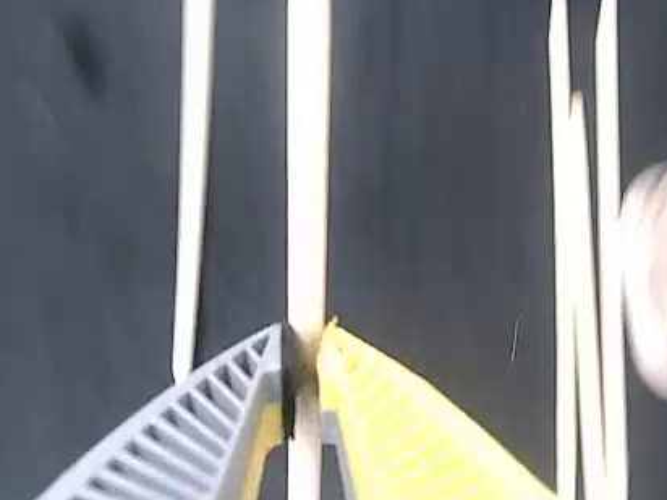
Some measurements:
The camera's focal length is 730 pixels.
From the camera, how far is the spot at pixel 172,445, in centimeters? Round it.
The spot at pixel 172,445 sits about 10 cm away.

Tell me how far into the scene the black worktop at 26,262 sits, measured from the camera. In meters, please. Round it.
The depth is 0.35 m.

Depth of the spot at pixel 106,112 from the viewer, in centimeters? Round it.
I'd estimate 35 cm.

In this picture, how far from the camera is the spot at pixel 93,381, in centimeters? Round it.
About 33 cm from the camera.

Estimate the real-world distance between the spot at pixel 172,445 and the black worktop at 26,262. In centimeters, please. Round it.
Straight line: 28 cm.

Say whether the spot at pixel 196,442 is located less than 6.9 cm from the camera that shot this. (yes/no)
no

